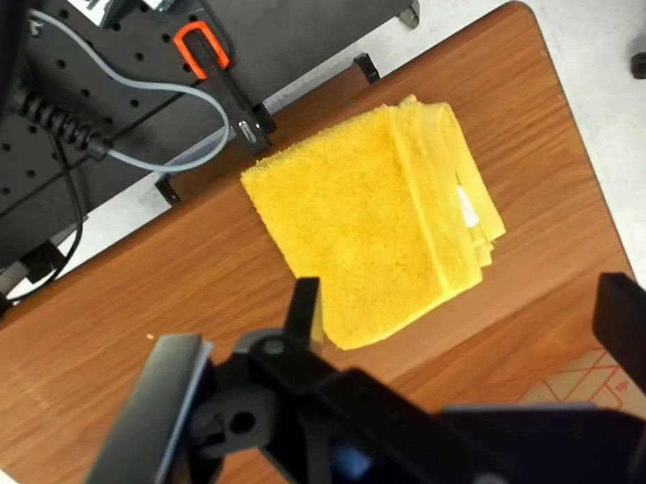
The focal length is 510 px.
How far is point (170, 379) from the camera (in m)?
0.10
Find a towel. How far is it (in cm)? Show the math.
Location: (373, 221)
Endpoints: (289, 267), (477, 168)
Span in the image = √((477 − 289)² + (267 − 168)²) = 212 px
Real span ≈ 17.5 cm
Depth = focal length × real span ÷ span in the image = 510 × 17.5 ÷ 212 = 42.1 cm
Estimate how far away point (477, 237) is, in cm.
42.3
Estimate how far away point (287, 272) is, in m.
0.44
